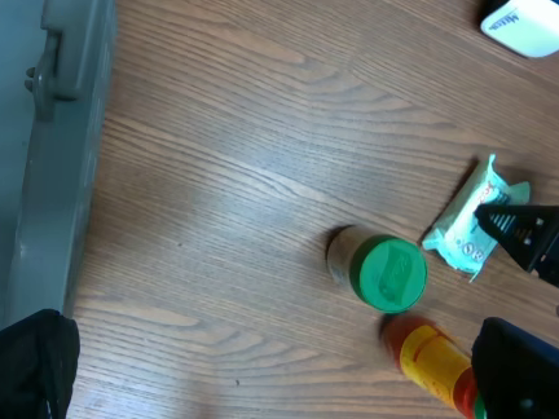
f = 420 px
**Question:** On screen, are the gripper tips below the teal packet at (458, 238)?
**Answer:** Yes.

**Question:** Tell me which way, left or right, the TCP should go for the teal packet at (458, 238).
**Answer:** I'd say right.

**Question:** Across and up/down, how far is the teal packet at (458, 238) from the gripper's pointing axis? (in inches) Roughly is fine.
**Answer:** It's 8in right and 7in down.

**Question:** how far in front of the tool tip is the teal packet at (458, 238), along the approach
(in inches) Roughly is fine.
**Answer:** It's 12in.

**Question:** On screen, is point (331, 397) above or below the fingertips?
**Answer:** In the 2D image, point (331, 397) is below the fingertips.

